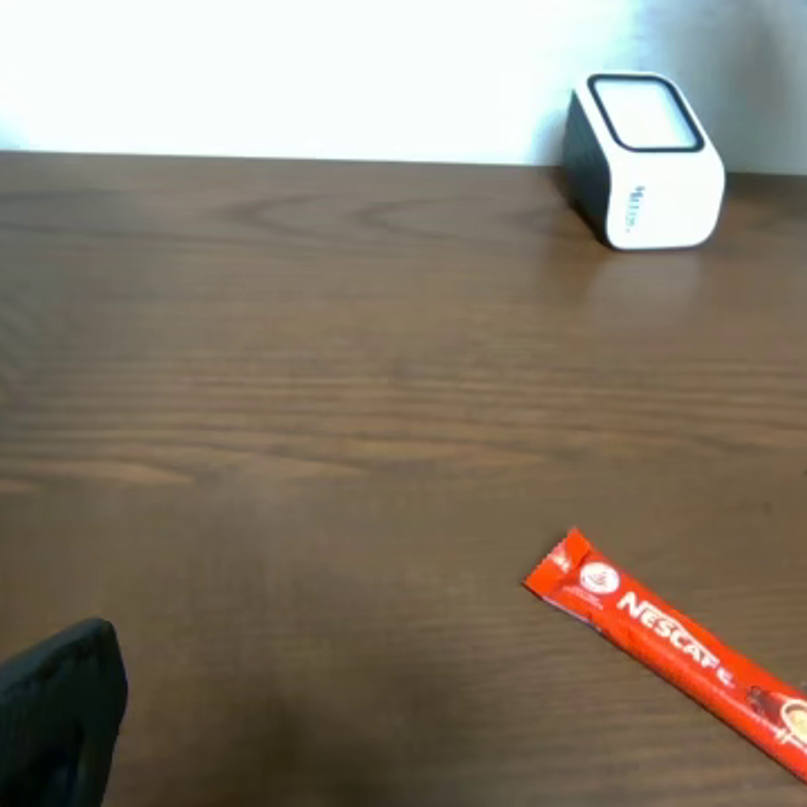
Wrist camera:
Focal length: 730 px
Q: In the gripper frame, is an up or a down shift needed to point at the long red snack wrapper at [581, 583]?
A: Down
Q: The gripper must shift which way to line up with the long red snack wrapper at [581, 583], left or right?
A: Right
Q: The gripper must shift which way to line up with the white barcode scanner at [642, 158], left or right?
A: Right
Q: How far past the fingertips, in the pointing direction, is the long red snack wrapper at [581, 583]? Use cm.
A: 15.0 cm
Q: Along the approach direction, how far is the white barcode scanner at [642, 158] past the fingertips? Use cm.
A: 43.4 cm
